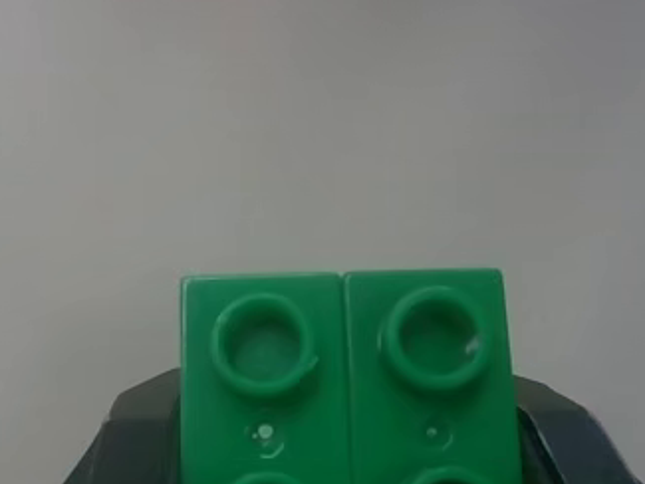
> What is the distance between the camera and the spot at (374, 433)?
7.5 centimetres
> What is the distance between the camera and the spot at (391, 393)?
7.6 centimetres
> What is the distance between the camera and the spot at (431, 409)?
7.6 centimetres
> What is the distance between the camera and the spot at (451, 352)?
7.9 centimetres
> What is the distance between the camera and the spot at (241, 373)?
7.7 centimetres
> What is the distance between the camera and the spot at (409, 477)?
7.3 centimetres
